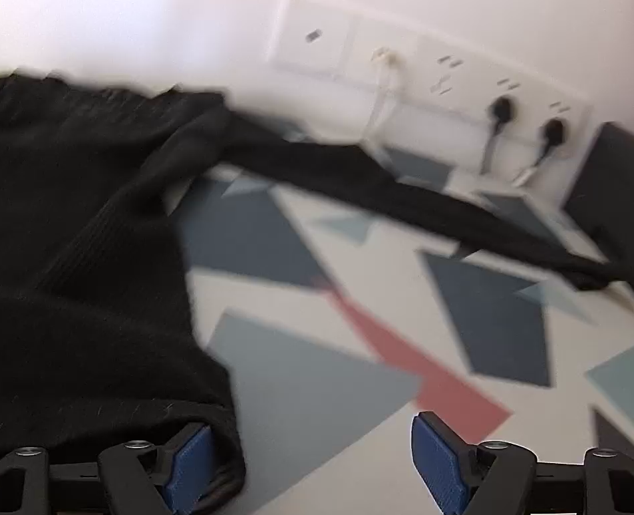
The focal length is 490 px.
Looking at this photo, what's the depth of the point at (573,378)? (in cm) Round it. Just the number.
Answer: 28
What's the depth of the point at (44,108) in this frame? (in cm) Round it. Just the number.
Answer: 41
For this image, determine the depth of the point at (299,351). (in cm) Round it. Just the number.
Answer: 24
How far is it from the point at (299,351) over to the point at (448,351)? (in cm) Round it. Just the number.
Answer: 9
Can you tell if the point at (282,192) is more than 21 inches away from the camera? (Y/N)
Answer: N.
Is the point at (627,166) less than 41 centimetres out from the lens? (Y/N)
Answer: N.
